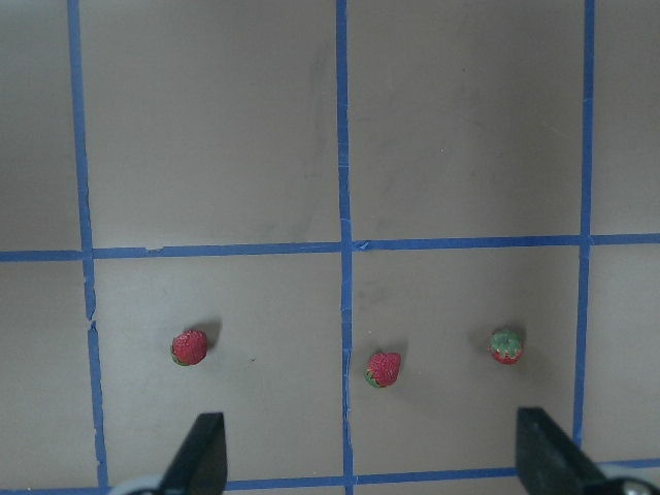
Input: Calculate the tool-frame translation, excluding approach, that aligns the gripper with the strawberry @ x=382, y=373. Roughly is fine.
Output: right by 3cm; down by 9cm
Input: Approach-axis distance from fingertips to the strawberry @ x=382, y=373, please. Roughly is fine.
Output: about 28cm
